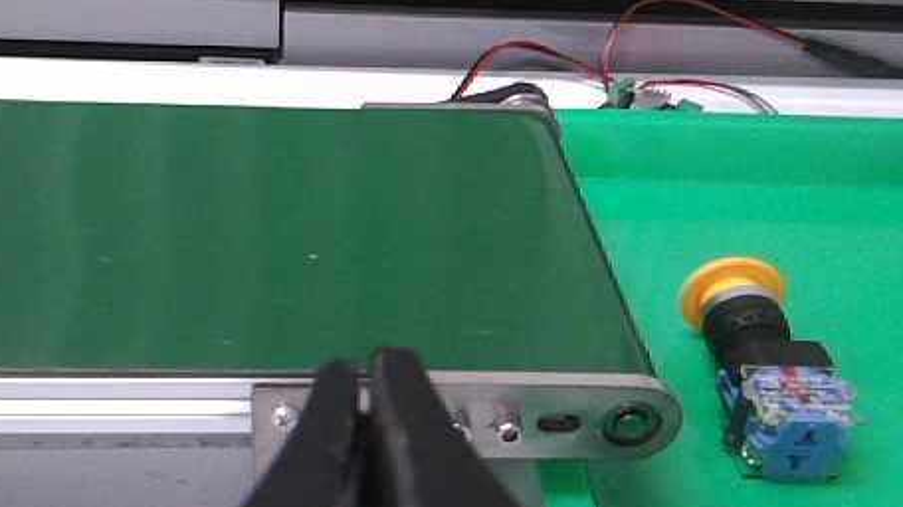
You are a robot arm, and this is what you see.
The green tray located at 882,208 is located 397 millimeters from the end effector's fingertips.
The gripper's remaining advance to be level with the green conveyor belt located at 129,238 is 177 millimeters.
With the gripper as reference, the green conveyor belt located at 129,238 sits to the left.
From the viewpoint of this photo, the metal end bracket located at 565,420 is 256 millimeters away.
For the fingertips to be even with the button located at 771,367, the arm must advance 172 millimeters.
Relative to the jaws, the side-to-side position of the metal end bracket located at 565,420 is 51 millimeters right.
From the hand's current position, the button located at 771,367 is to the right.
